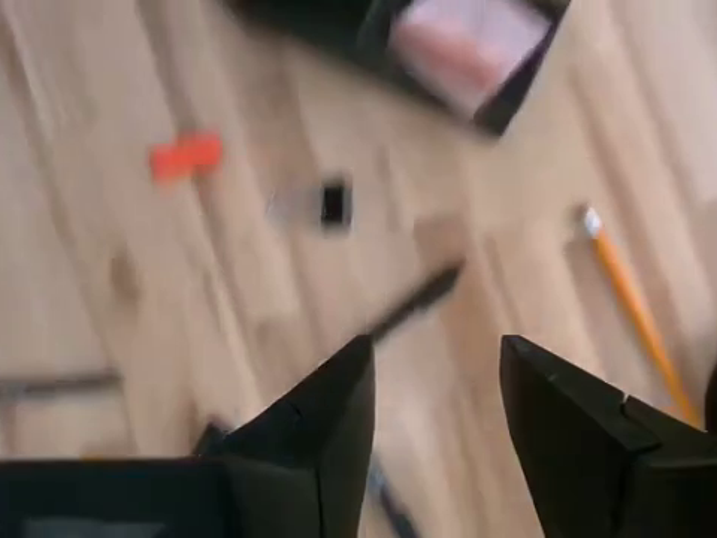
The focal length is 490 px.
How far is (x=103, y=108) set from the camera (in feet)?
1.131

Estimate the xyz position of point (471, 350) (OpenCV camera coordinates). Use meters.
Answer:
(0.076, 0.054, 0.319)

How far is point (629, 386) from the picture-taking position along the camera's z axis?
1.013 feet

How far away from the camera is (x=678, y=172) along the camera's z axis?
0.307 meters

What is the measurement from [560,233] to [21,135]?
372 millimetres

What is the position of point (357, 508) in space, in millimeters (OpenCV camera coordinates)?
(0, 41, 83)

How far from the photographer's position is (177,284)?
13.24 inches

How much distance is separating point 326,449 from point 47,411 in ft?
1.164

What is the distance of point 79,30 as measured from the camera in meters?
0.349

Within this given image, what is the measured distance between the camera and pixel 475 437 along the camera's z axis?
0.317m

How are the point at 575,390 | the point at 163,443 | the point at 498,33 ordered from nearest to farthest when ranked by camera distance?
the point at 575,390 < the point at 498,33 < the point at 163,443

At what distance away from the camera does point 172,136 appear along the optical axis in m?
0.339

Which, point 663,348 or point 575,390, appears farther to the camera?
point 663,348

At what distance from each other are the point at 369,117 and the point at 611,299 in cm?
20.4

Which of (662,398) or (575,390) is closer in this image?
(575,390)

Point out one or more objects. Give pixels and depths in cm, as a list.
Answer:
- pencil [635,307]: 30.8 cm

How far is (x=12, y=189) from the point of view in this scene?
1.141 ft

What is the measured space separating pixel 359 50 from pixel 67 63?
0.202 meters
